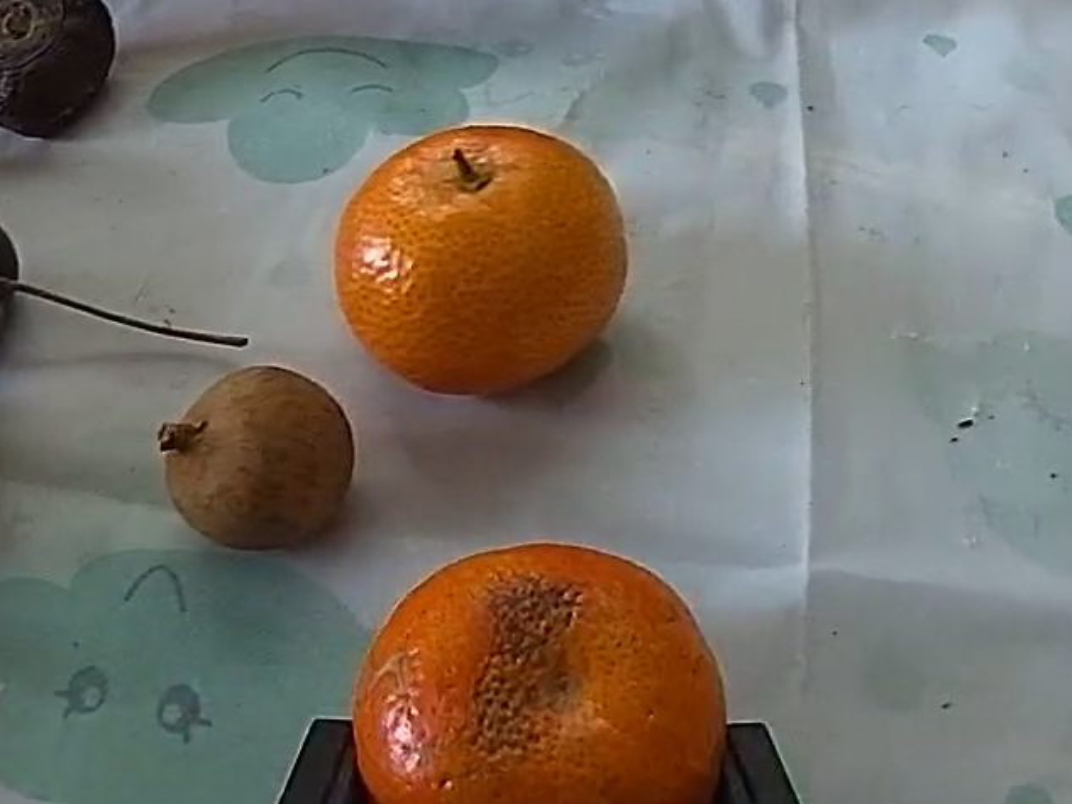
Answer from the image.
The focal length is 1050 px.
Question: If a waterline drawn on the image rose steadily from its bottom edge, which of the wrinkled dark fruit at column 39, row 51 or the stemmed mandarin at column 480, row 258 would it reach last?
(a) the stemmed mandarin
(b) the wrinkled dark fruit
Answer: b

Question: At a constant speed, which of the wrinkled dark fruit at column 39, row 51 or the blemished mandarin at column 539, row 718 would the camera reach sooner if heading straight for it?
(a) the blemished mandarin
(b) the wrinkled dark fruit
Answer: a

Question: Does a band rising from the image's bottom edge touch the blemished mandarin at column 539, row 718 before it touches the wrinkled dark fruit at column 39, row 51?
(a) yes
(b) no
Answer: a

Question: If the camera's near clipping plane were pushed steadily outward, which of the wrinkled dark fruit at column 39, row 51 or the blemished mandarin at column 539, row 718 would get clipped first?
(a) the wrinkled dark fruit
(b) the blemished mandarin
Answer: b

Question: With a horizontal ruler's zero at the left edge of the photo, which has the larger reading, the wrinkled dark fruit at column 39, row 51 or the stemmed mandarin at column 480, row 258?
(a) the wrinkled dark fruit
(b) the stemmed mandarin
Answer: b

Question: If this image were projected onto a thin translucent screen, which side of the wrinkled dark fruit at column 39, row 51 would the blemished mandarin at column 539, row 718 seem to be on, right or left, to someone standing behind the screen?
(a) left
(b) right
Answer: a

